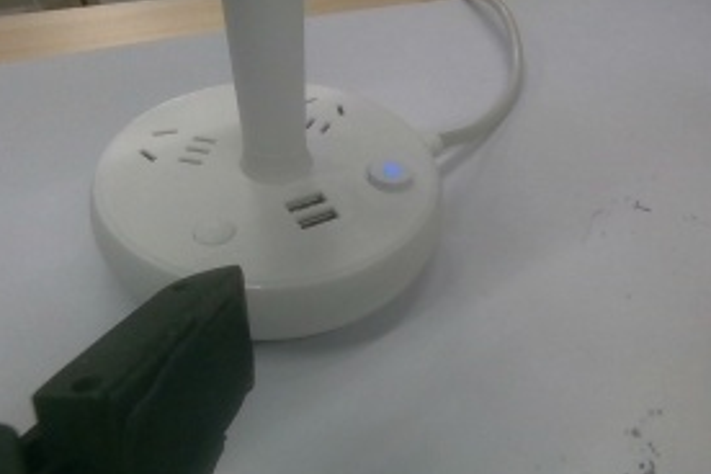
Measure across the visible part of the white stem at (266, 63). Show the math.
True size ≈ 1.9 cm
Edge pixels: (232, 65), (301, 62)
Apparent size = √((301 − 232)² + (65 − 62)²) = 69 px
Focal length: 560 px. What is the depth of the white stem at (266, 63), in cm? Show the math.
Distance from the camera = focal length × true size ÷ apparent size = 560 × 1.9 ÷ 69 = 15.4 cm
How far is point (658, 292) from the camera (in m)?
0.22
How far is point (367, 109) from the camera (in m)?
0.22
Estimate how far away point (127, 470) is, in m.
0.06
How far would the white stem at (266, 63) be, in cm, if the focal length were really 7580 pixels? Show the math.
Distance from the camera = focal length × true size ÷ apparent size = 7580 × 1.9 ÷ 69 = 208.7 cm
